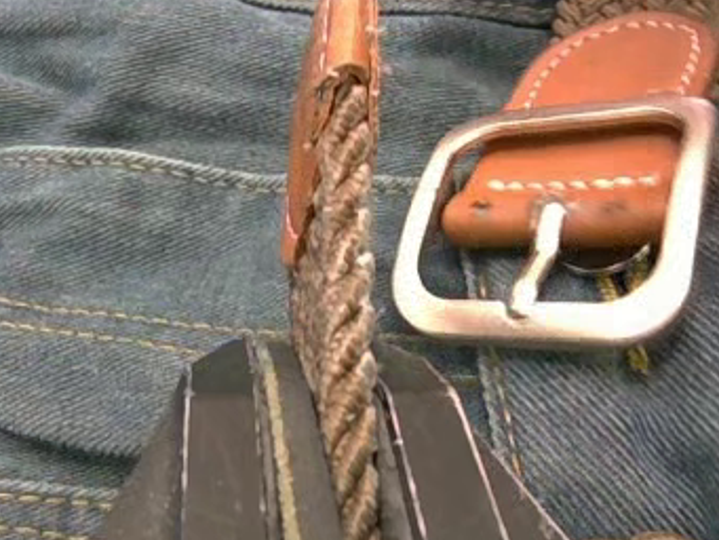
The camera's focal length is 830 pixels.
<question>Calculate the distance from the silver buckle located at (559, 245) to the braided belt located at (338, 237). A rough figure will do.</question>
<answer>5 centimeters</answer>
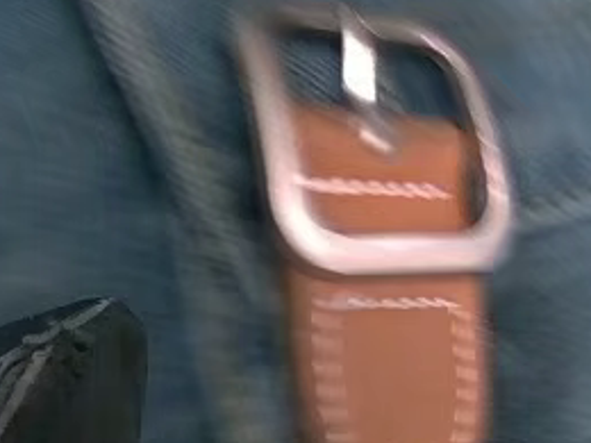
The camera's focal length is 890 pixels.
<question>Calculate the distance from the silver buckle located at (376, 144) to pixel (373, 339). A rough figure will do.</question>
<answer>3 centimeters</answer>
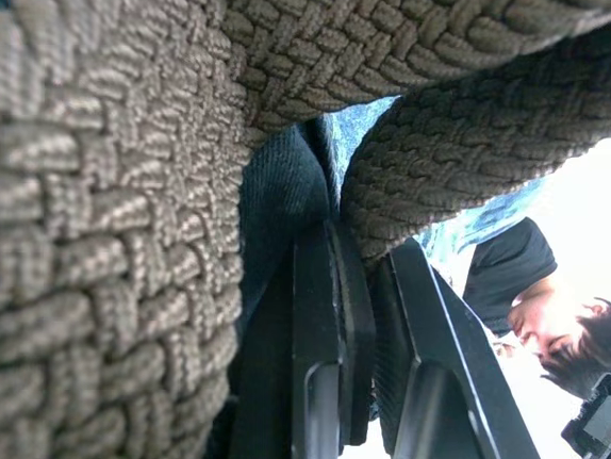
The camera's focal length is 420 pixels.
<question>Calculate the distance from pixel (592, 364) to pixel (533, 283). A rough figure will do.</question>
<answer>19 centimeters</answer>
